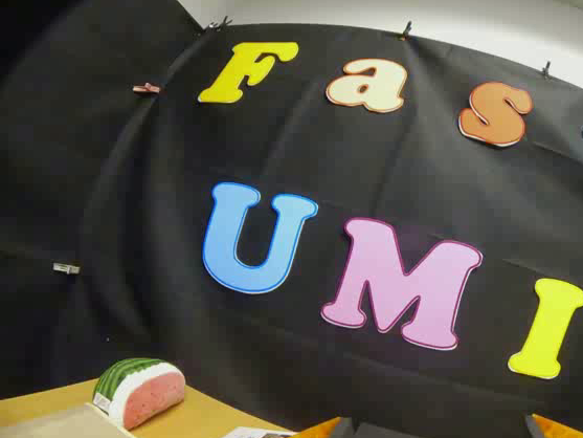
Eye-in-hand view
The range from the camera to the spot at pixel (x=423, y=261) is 801 mm.
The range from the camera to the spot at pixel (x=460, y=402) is 668 mm.
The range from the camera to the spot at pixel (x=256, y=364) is 868 mm.
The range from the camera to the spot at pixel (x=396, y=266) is 819 mm.
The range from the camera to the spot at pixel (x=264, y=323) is 894 mm.
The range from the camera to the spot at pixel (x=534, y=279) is 696 mm.
